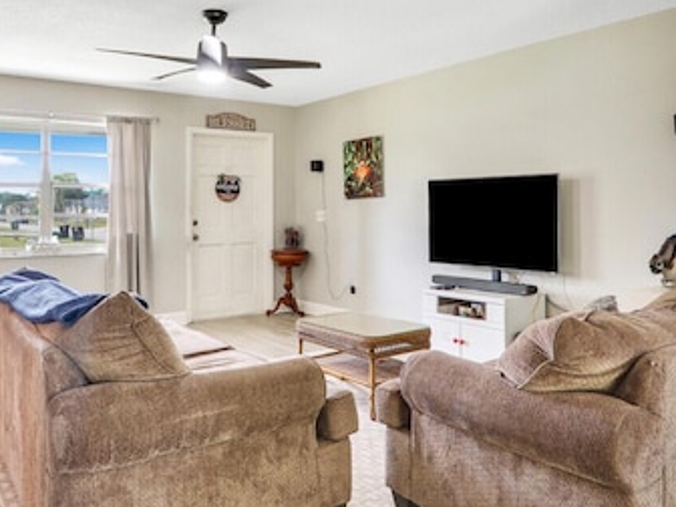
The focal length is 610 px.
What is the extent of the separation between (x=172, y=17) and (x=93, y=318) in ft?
8.52

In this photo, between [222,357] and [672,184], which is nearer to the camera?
[222,357]

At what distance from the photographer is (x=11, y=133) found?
18.4 feet

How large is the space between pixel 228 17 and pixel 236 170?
322 cm

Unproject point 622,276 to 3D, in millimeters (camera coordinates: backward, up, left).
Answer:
(-4159, -139, -1914)

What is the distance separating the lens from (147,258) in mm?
6206

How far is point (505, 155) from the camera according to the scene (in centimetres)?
483

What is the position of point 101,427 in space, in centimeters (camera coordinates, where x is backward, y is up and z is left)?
(-185, -50, 69)

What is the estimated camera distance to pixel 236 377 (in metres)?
2.13

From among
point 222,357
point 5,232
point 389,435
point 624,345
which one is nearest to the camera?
point 624,345

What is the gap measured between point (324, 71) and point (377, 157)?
42.7 inches

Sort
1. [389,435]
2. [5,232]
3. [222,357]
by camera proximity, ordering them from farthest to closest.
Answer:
[5,232] > [222,357] > [389,435]

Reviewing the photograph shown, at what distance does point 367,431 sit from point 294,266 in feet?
12.3

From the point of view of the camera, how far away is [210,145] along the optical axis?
6.72 m

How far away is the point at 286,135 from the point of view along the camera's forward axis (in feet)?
23.7

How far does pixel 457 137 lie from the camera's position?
520 centimetres

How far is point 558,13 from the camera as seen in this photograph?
3794mm

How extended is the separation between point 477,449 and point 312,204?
16.8 ft

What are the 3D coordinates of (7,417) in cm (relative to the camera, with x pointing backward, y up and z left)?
(-271, -69, 141)

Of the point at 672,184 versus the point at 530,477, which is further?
the point at 672,184

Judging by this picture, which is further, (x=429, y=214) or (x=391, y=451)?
(x=429, y=214)

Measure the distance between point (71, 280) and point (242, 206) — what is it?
199 centimetres

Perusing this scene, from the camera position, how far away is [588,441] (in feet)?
5.60
